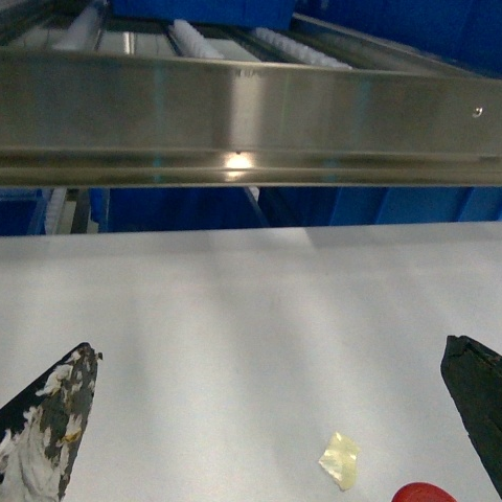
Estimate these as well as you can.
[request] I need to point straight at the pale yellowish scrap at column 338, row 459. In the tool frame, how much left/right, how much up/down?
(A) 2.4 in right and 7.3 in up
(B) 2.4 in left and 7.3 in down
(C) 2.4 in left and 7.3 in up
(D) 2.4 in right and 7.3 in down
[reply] D
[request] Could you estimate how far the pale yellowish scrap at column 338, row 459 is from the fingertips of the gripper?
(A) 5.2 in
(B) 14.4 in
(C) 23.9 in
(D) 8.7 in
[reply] D
